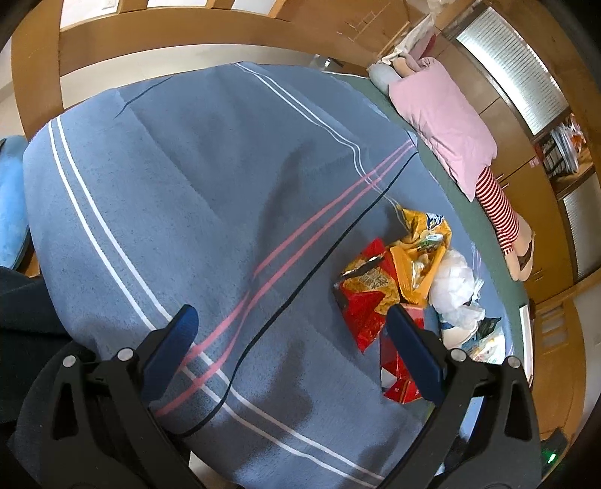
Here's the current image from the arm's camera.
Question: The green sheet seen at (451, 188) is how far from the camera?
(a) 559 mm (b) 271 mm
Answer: (a)

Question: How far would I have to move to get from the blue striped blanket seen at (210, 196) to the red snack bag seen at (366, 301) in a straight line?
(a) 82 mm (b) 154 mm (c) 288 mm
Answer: (b)

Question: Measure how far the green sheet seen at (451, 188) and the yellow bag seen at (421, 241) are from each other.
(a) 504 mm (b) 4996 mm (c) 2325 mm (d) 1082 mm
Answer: (a)

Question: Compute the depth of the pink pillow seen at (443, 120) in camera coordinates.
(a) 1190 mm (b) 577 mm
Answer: (b)

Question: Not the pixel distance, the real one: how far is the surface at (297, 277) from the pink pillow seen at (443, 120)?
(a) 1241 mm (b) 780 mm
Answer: (b)

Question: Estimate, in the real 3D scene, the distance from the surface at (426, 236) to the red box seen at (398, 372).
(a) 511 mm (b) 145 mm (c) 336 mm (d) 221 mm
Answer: (b)

